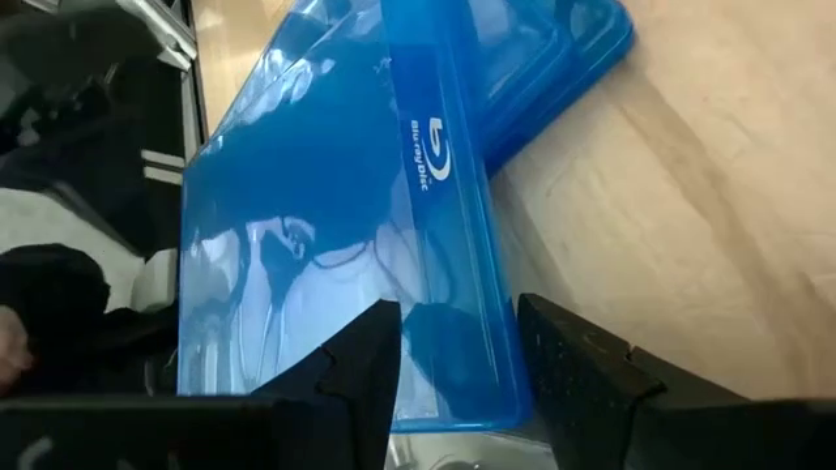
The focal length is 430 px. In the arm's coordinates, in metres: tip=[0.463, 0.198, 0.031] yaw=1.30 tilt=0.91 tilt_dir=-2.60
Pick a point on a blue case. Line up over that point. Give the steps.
Blue case: at (337, 221)
Spot straight below the gripper: (462, 309)
Offset right in the image ≈ -0.045 m
Offset up in the image ≈ 0.030 m
Image right, in the arm's axes = (cos(yaw), sin(yaw)) = (cos(1.30), sin(1.30)) = (0.267, 0.964)
Image up, in the arm's axes = (-sin(yaw), cos(yaw)) = (-0.964, 0.267)
Move = offset right × image right + offset up × image up = -0.045 × (0.267, 0.964) + 0.030 × (-0.964, 0.267) = (-0.041, -0.035) m
Goal = tip + move = (0.463, 0.198) + (-0.041, -0.035) = (0.422, 0.163) m
Length of the move = √((-0.041)² + (-0.035)²) = 0.054 m
Lined up before the move (within 0.02 m)? 0.054 ≥ 0.02, so no
